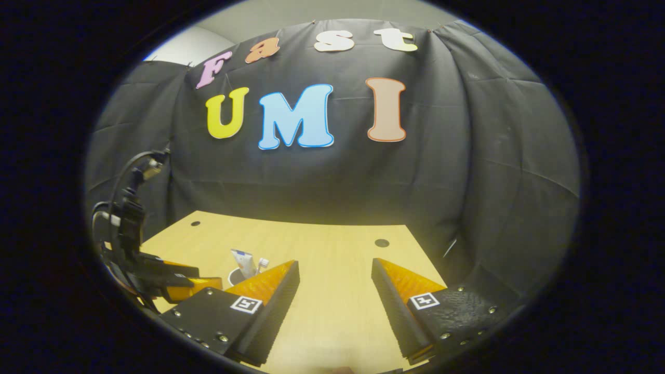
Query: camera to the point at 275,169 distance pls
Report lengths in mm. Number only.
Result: 712
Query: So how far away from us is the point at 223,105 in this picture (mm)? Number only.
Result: 665
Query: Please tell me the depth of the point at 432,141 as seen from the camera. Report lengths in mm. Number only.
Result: 539
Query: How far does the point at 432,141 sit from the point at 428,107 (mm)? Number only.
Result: 163
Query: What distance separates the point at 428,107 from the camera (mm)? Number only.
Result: 501
